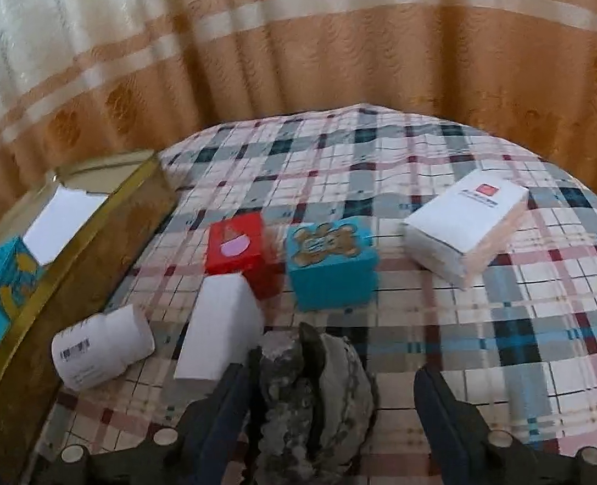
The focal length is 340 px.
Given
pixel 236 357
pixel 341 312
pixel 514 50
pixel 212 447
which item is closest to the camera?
pixel 212 447

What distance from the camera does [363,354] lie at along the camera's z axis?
0.476 ft

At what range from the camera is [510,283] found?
0.151 meters

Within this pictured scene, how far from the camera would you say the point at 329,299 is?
165 mm

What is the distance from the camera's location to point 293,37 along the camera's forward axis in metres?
0.347

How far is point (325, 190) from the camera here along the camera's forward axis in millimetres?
251

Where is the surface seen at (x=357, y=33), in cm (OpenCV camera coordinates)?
(6.2, -24.8, 33.8)

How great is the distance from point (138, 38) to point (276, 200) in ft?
1.411

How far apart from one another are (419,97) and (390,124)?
8.5 centimetres

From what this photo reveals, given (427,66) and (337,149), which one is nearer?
(337,149)

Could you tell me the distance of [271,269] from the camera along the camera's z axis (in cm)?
17.5

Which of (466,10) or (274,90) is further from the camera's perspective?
(274,90)

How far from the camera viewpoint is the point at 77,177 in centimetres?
31.7

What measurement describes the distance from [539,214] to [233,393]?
0.677 ft

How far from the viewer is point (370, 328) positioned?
155mm

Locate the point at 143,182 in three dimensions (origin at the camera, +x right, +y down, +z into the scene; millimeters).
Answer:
(-121, -49, 241)

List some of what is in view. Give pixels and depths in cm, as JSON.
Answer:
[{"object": "white carton", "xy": [466, 223], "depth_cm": 15.8}, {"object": "red box", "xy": [241, 254], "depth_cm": 16.9}, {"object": "white bottle", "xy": [102, 347], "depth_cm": 14.5}, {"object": "teal box", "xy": [329, 265], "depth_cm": 15.1}, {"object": "white charger", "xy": [219, 325], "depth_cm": 12.8}, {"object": "dark hair clip", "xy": [313, 416], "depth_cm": 9.5}]

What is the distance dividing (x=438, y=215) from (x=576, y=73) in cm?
42.3
